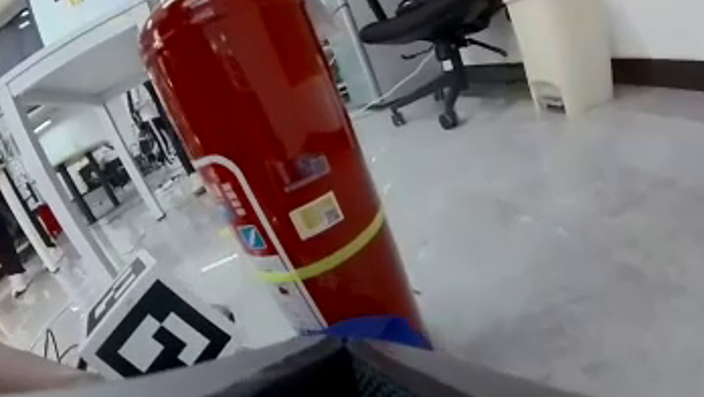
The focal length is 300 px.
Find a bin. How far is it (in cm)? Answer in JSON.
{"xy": [561, 39], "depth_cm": 68.5}
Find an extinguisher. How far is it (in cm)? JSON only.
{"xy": [264, 156], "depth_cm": 18.7}
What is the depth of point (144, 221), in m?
1.619
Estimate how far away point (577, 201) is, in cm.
44.9
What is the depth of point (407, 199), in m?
0.696
